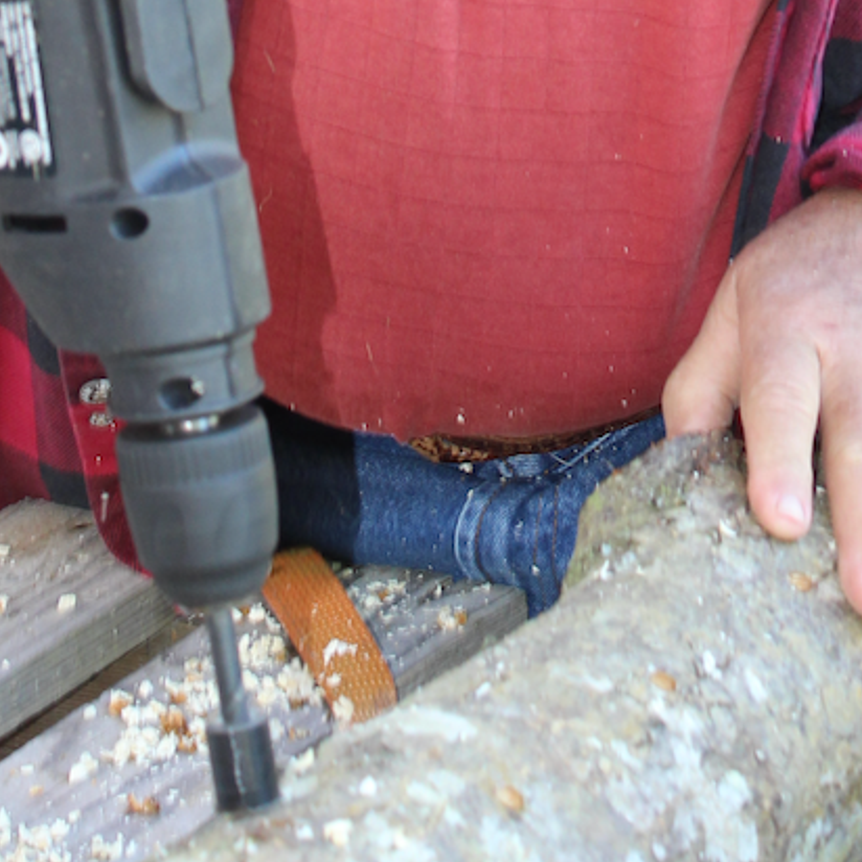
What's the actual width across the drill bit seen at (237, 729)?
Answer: about 17 mm
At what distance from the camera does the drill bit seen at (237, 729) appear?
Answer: about 757 mm
